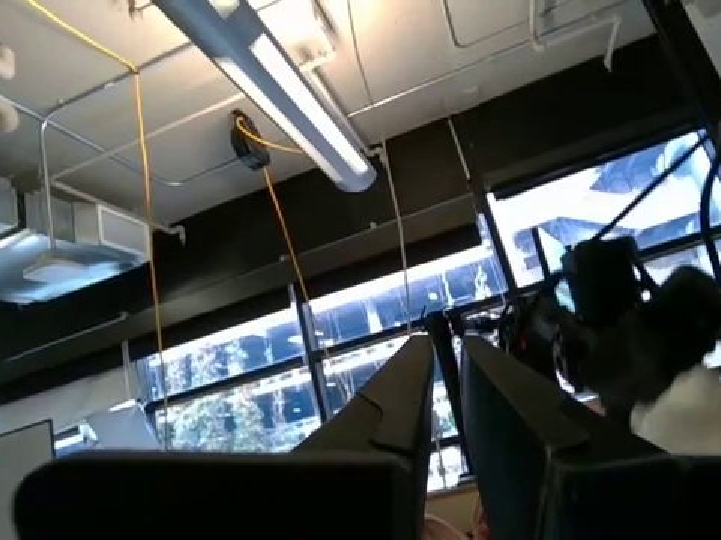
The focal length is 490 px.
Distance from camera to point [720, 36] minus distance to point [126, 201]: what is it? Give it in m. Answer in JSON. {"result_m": -0.96}
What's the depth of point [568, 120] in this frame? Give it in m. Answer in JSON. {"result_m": 3.04}
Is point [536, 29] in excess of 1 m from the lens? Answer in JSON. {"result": true}
